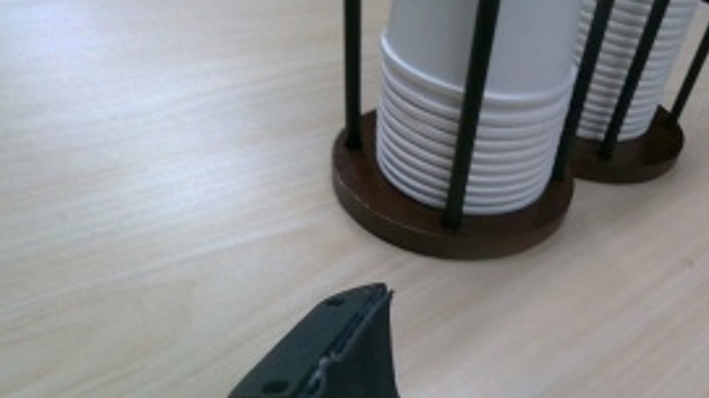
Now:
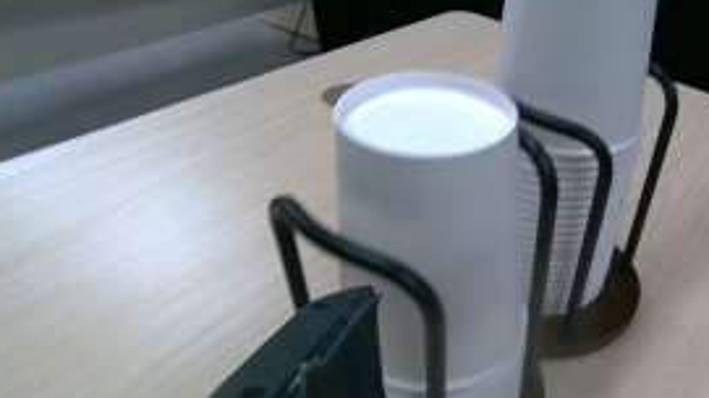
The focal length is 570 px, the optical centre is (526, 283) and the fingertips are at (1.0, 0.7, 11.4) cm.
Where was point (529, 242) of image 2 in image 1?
[585, 27]
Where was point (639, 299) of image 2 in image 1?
[681, 150]
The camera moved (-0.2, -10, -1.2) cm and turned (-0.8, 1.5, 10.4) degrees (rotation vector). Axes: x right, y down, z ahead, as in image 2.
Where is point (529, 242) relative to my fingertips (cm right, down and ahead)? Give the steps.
Match in image 1: (585, 27)
Lens distortion: small
Corrected for the turn = (585, 27) rotated by (0.8, -1.5, -10.4) degrees = (522, 13)
Parallax in y = 13 - 242 = -229 px
Pixels from centre = 13 - 283 = -270 px
Depth = (focal length * move down - pixels from centre * move ahead) / parallax = (570 * (-10) - (-270) * (-1.2)) / (-229) = (-5700 - 324) / (-229) = -6024 / (-229) = 26.3 cm
Right of the camera = (x - centre x) * depth / focal length = (529 - 526) * 26.3 / 570 = 0.1 cm
Down from the camera = (y - centre y) * depth / focal length = (242 - 283) * 26.3 / 570 = -1.9 cm
Offset = (right, down, depth) - fingertips = (0.1, -1.9, 26.3) - (1.0, 0.7, 11.4) = (-0.9, -2.6, 14.9) cm
Would closing now pinch that exact spot? no
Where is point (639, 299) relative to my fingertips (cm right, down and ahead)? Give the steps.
Match in image 1: (681, 150)
Lens distortion: small
Corrected for the turn = (681, 150) rotated by (0.8, -1.5, -10.4) degrees = (639, 118)
Parallax in y = 118 - 299 = -181 px
Pixels from centre = 118 - 283 = -165 px
Depth = (focal length * move down - pixels from centre * move ahead) / parallax = (570 * (-10) - (-165) * (-1.2)) / (-181) = (-5700 - 198) / (-181) = -5898 / (-181) = 32.6 cm
Right of the camera = (x - centre x) * depth / focal length = (639 - 526) * 32.6 / 570 = 6.5 cm
Down from the camera = (y - centre y) * depth / focal length = (299 - 283) * 32.6 / 570 = 0.9 cm
Offset = (right, down, depth) - fingertips = (6.5, 0.9, 32.6) - (1.0, 0.7, 11.4) = (5.5, 0.2, 21.2) cm
Would closing now pinch that exact spot? no
